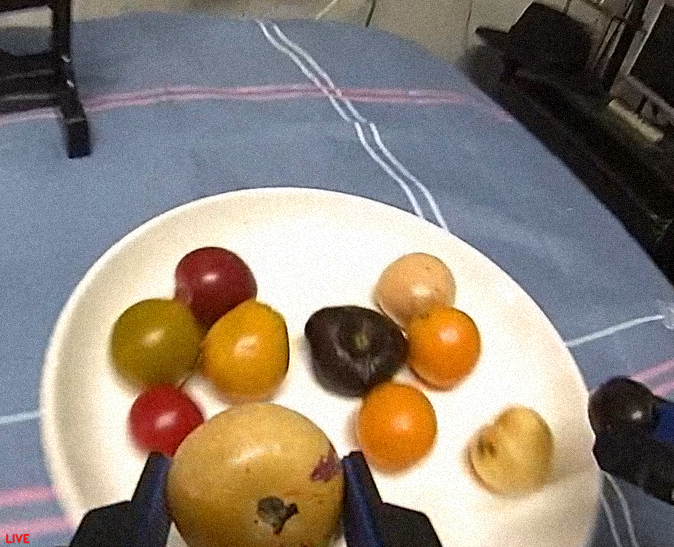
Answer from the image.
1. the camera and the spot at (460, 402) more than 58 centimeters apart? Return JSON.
{"estimate": false}
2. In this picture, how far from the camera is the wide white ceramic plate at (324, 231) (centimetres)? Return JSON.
{"estimate_cm": 30.2}
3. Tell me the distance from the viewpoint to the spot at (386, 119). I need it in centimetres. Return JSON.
{"estimate_cm": 44.1}
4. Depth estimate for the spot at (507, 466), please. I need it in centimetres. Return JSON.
{"estimate_cm": 21.1}
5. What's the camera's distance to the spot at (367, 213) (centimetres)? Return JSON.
{"estimate_cm": 30.9}
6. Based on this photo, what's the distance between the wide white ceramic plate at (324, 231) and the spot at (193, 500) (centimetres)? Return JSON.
{"estimate_cm": 21.3}
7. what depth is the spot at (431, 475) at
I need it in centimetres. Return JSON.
{"estimate_cm": 22.8}
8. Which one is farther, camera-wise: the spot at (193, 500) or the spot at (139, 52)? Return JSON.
{"estimate": "spot at (139, 52)"}
